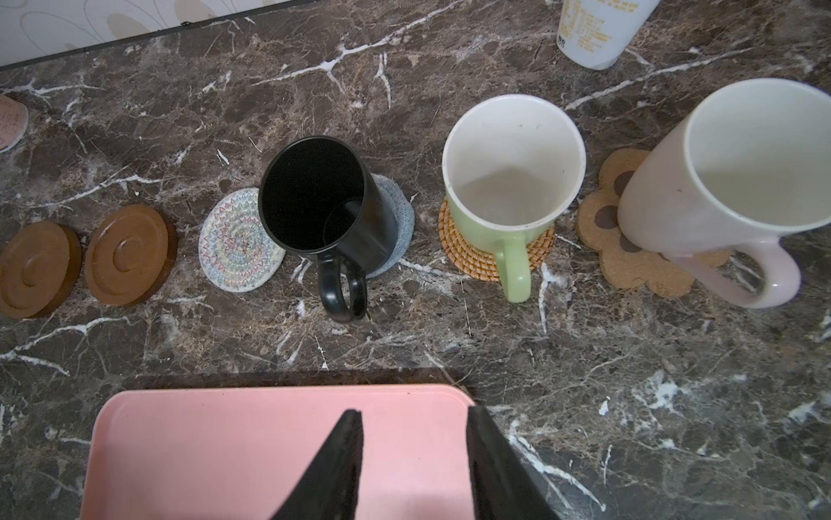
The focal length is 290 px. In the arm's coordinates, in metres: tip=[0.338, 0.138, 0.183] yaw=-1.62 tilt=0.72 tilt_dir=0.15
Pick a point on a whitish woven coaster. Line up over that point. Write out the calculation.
Whitish woven coaster: pixel (233, 252)
Where the gripper would land: (448, 368)
Error right in the image ≈ -0.226 m
Error up in the image ≈ 0.104 m
Image right, in the arm's axes = (cos(yaw), sin(yaw)) = (cos(-1.62), sin(-1.62)) = (-0.049, -0.999)
Image up, in the arm's axes = (-sin(yaw), cos(yaw)) = (0.999, -0.049)
Move = error right · image right + error up · image up = -0.226 · (-0.049, -0.999) + 0.104 · (0.999, -0.049) = (0.115, 0.221) m
Goal = tip + move = (0.338, 0.138) + (0.115, 0.221) = (0.453, 0.359) m
Length of the move = √(0.115² + 0.221²) = 0.249 m
Lined up before moving (within 0.02 m)? 0.249 ≥ 0.02, so no
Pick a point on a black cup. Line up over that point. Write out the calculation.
Black cup: pixel (314, 203)
Where the gripper would land: (448, 368)
Error right in the image ≈ -0.116 m
Error up in the image ≈ 0.133 m
Image right, in the arm's axes = (cos(yaw), sin(yaw)) = (cos(-1.62), sin(-1.62)) = (-0.049, -0.999)
Image up, in the arm's axes = (-sin(yaw), cos(yaw)) = (0.999, -0.049)
Move = error right · image right + error up · image up = -0.116 · (-0.049, -0.999) + 0.133 · (0.999, -0.049) = (0.139, 0.109) m
Goal = tip + move = (0.338, 0.138) + (0.139, 0.109) = (0.477, 0.247) m
Length of the move = √(0.139² + 0.109²) = 0.177 m
Lined up before moving (within 0.02 m)? 0.177 ≥ 0.02, so no
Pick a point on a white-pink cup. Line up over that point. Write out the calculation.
White-pink cup: pixel (741, 170)
Where the gripper would land: (448, 368)
Error right in the image ≈ 0.204 m
Error up in the image ≈ 0.129 m
Image right, in the arm's axes = (cos(yaw), sin(yaw)) = (cos(-1.62), sin(-1.62)) = (-0.049, -0.999)
Image up, in the arm's axes = (-sin(yaw), cos(yaw)) = (0.999, -0.049)
Move = error right · image right + error up · image up = 0.204 · (-0.049, -0.999) + 0.129 · (0.999, -0.049) = (0.119, -0.210) m
Goal = tip + move = (0.338, 0.138) + (0.119, -0.210) = (0.457, -0.072) m
Length of the move = √(0.119² + (-0.210)²) = 0.241 m
Lined up before moving (within 0.02 m)? 0.241 ≥ 0.02, so no
